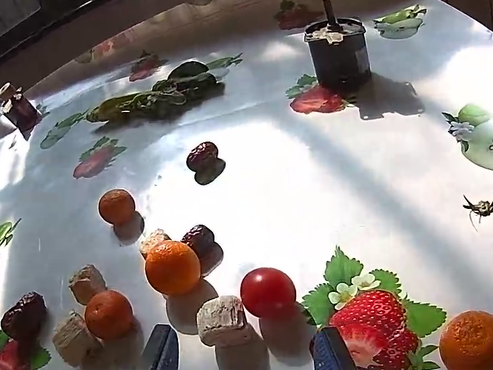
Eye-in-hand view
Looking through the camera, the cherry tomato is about 20.1 cm away.
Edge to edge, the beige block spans 2.7 cm.
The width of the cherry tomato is 3.0 cm.
